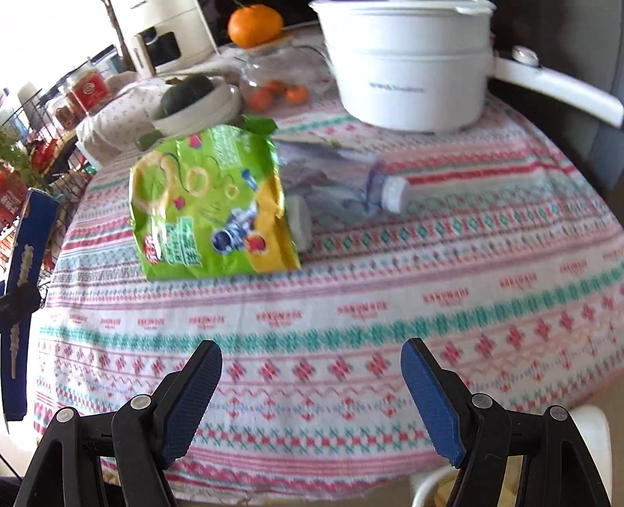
How far does the camera sit from the green snack bag at pixel 206,202 (inches)?
Answer: 9.7 inches
At which pixel can you see a large orange, and how far away, in inches?
Answer: 256,25, 12.1 inches
Does the photo show a white electric pot? (Y/N)
Answer: Y
Guess how far the spot at 215,417 is from the lens. In inches, please.
Answer: 8.0 inches
Is the spot at 121,394 at less than 4 inches from the camera? (Y/N)
Answer: N
Is there a patterned tablecloth in this image? (Y/N)
Answer: Y
